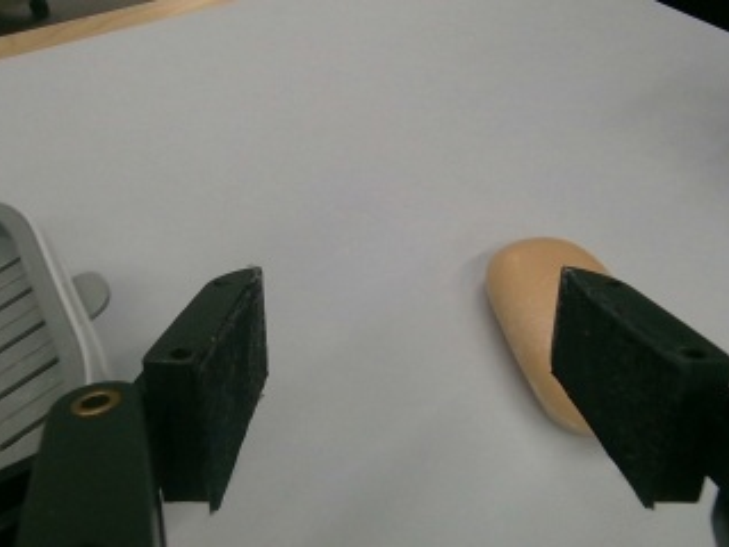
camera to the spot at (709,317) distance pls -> 0.229 metres
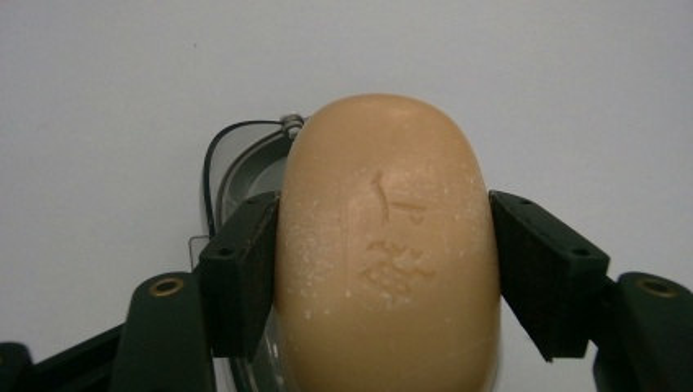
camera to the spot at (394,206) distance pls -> 0.078 metres
